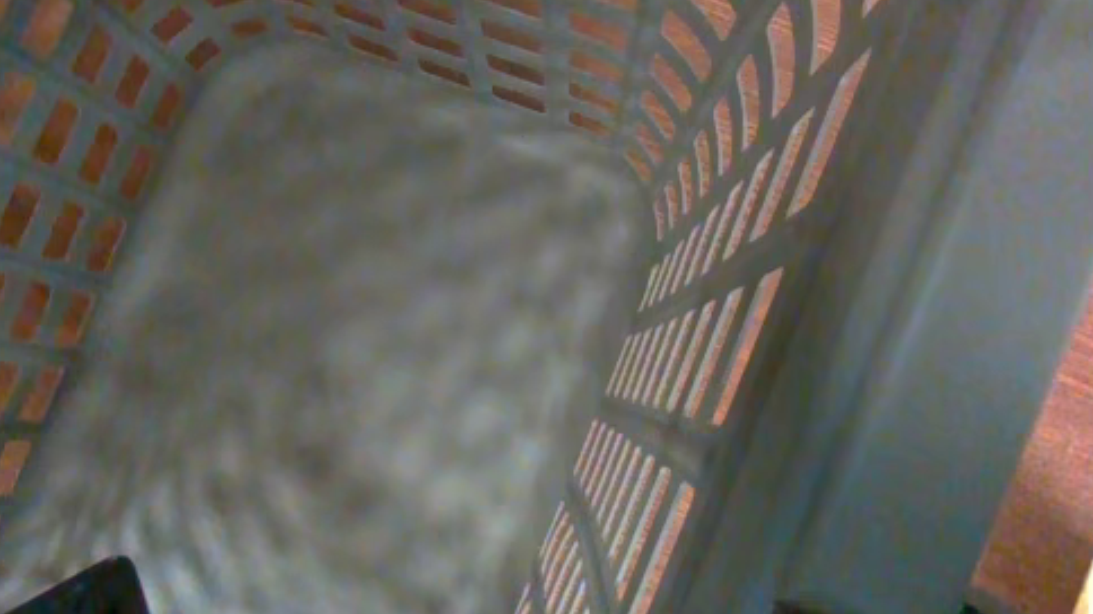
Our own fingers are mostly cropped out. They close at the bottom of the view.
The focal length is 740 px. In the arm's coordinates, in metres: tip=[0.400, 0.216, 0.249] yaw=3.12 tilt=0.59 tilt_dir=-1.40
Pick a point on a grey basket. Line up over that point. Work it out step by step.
Grey basket: pixel (744, 44)
Spot straight below the gripper: (574, 479)
Gap right in the picture ≈ 0.048 m
Gap up in the picture ≈ 0.117 m
Picture right, in the arm's axes = (cos(yaw), sin(yaw)) = (cos(3.12), sin(3.12)) = (-1.000, 0.022)
Picture up, in the arm's axes = (-sin(yaw), cos(yaw)) = (-0.022, -1.000)
Move = gap right × picture right + gap up × picture up = 0.048 × (-1.000, 0.022) + 0.117 × (-0.022, -1.000) = (-0.051, -0.116) m
Goal = tip + move = (0.400, 0.216) + (-0.051, -0.116) = (0.349, 0.100) m
Length of the move = √((-0.051)² + (-0.116)²) = 0.127 m
Already lined up (within 0.02 m)? 0.127 ≥ 0.02, so no
